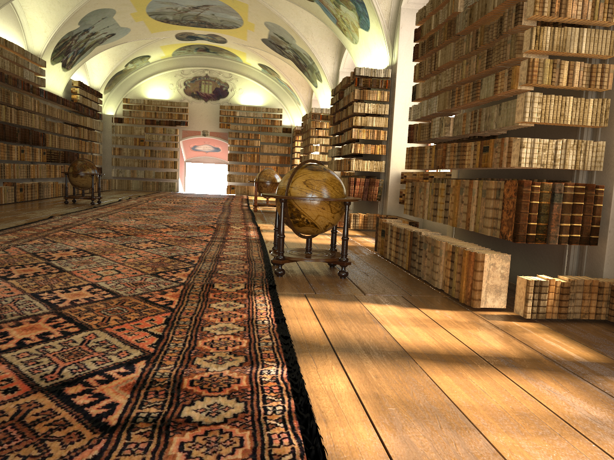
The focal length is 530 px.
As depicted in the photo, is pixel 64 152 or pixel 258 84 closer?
pixel 64 152

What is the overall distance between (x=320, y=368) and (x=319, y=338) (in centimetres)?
64

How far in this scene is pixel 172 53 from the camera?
91.9 feet

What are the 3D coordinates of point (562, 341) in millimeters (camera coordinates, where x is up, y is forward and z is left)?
(-817, 4294, -2061)

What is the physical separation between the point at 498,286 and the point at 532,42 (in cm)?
229

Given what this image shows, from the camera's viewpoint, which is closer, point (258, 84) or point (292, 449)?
point (292, 449)

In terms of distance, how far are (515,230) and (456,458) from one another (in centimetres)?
312

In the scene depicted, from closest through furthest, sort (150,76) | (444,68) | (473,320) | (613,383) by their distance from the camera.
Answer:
(613,383) < (473,320) < (444,68) < (150,76)

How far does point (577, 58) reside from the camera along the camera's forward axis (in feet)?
18.4

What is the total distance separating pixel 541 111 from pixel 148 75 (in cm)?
2722

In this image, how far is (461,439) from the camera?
2.58 metres

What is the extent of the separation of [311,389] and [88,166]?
50.5 ft

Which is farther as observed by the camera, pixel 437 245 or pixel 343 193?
pixel 343 193

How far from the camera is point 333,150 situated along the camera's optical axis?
50.5 ft

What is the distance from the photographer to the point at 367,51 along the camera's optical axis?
1442 cm

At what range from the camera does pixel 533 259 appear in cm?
630

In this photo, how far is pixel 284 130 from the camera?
2914cm

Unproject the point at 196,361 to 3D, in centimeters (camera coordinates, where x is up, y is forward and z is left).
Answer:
(-77, 337, 70)

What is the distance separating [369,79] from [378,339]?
961cm

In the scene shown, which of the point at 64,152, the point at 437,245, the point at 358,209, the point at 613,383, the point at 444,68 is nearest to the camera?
the point at 613,383

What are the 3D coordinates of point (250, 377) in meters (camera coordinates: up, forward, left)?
(-0.81, 3.16, 0.34)

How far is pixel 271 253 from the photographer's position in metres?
6.79

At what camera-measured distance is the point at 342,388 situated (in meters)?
3.12
